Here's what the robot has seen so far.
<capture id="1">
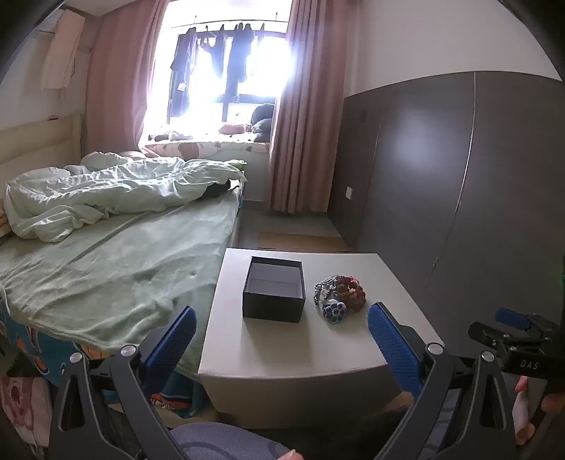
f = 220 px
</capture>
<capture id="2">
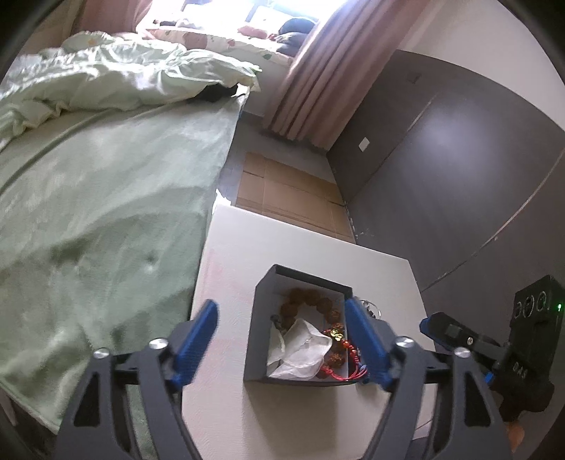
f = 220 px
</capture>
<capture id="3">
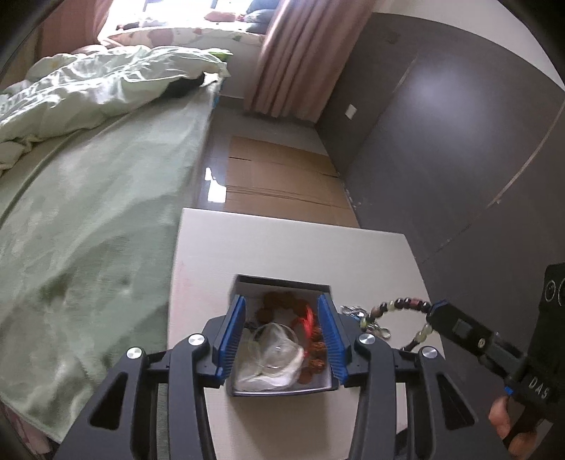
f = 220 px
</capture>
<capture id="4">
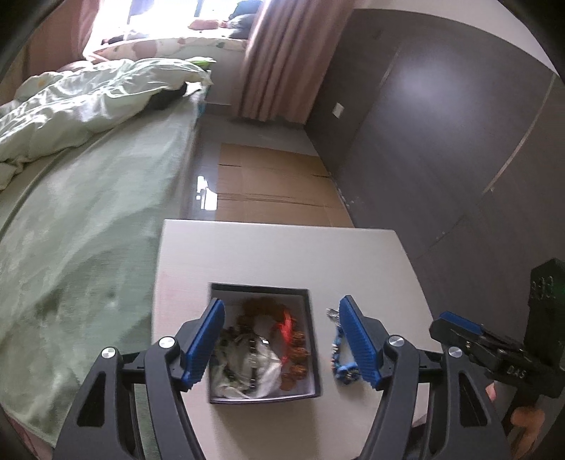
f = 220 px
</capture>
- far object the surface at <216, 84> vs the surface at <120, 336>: surface at <216, 84>
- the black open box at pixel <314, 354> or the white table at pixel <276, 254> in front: black open box
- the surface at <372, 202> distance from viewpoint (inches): 38.1
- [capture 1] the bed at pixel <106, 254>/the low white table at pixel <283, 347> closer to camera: low white table
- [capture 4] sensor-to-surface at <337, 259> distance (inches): 13.5
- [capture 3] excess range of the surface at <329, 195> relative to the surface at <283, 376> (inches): 39.0
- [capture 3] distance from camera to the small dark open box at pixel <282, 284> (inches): 8.8
